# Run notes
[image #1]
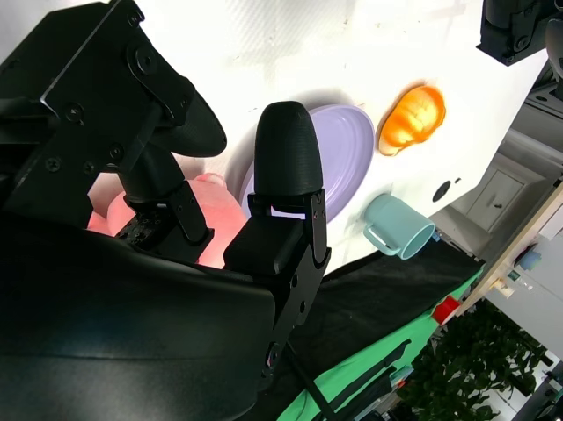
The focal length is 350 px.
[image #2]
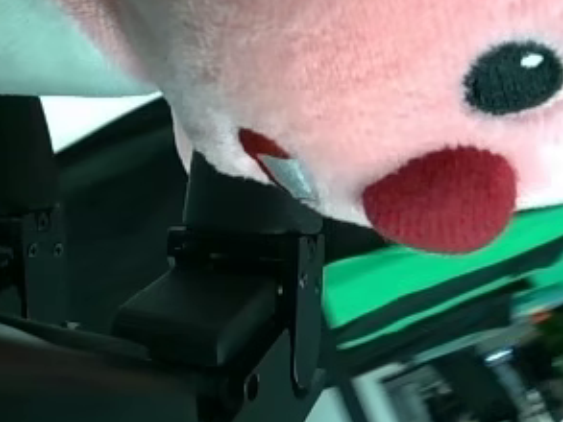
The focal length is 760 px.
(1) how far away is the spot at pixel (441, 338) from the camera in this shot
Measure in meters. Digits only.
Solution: 1.343
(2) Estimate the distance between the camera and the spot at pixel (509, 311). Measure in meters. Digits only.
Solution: 1.399
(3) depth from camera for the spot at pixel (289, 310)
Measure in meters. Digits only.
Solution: 0.132
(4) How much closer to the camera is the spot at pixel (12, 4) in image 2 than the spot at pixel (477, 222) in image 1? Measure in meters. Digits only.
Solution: 2.062
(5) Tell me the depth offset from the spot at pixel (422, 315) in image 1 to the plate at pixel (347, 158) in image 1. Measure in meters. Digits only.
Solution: -0.548
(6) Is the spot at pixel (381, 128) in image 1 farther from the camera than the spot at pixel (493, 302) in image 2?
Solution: no
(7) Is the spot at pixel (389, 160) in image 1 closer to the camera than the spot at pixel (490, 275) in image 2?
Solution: yes
